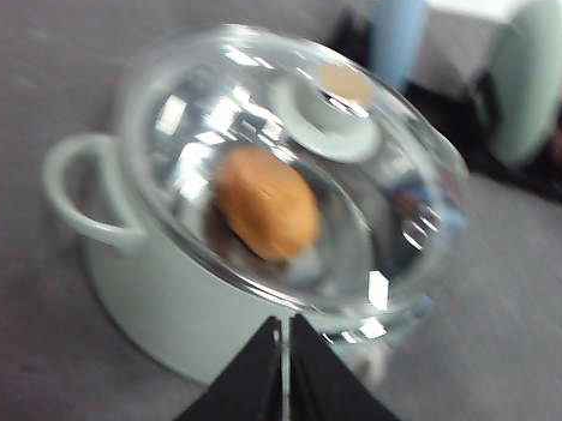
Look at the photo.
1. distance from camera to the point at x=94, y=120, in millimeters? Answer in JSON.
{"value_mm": 499}
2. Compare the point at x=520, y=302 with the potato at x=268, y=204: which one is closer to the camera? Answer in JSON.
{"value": "potato at x=268, y=204"}
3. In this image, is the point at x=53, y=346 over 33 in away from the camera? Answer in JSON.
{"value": false}
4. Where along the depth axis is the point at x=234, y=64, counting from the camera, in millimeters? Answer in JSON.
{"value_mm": 412}
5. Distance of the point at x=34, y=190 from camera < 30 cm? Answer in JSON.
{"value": false}
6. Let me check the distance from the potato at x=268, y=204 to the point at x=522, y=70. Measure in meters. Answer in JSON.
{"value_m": 0.349}
